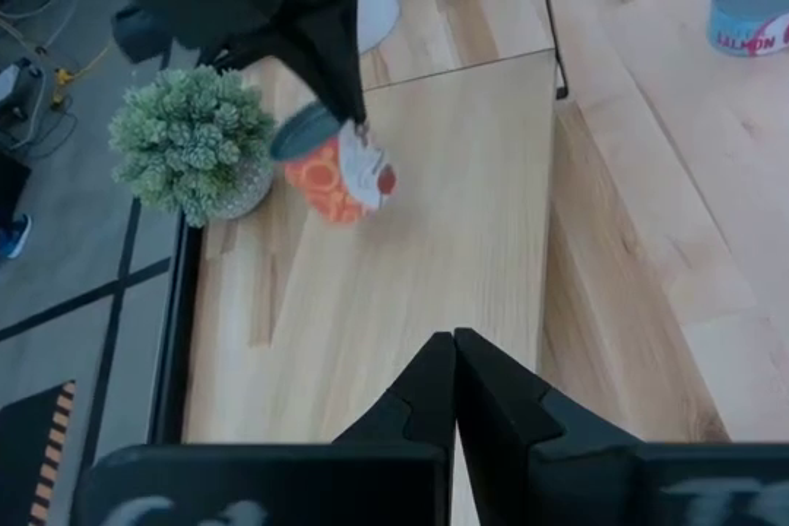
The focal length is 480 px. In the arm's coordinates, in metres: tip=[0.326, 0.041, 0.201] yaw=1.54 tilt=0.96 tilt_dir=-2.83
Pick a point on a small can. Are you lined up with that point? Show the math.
Small can: at (338, 168)
Spot straight below the gripper: (579, 467)
Gap right in the image ≈ -0.091 m
Gap up in the image ≈ 0.152 m
Image right, in the arm's axes = (cos(yaw), sin(yaw)) = (cos(1.54), sin(1.54)) = (0.031, 1.000)
Image up, in the arm's axes = (-sin(yaw), cos(yaw)) = (-1.000, 0.031)
Move = gap right × image right + gap up × image up = -0.091 × (0.031, 1.000) + 0.152 × (-1.000, 0.031) = (-0.155, -0.086) m
Goal = tip + move = (0.326, 0.041) + (-0.155, -0.086) = (0.171, -0.045) m
Length of the move = √((-0.155)² + (-0.086)²) = 0.177 m
Lined up (within 0.02 m)? 0.177 ≥ 0.02, so no
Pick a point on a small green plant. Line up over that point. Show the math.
Small green plant: at (192, 126)
Spot straight below the gripper: (579, 467)
Gap right in the image ≈ -0.253 m
Gap up in the image ≈ 0.270 m
Image right, in the arm's axes = (cos(yaw), sin(yaw)) = (cos(1.54), sin(1.54)) = (0.031, 1.000)
Image up, in the arm's axes = (-sin(yaw), cos(yaw)) = (-1.000, 0.031)
Move = gap right × image right + gap up × image up = -0.253 × (0.031, 1.000) + 0.270 × (-1.000, 0.031) = (-0.278, -0.245) m
Goal = tip + move = (0.326, 0.041) + (-0.278, -0.245) = (0.048, -0.204) m
Length of the move = √((-0.278)² + (-0.245)²) = 0.371 m
Lined up to begin with (within 0.02 m)? 0.371 ≥ 0.02, so no
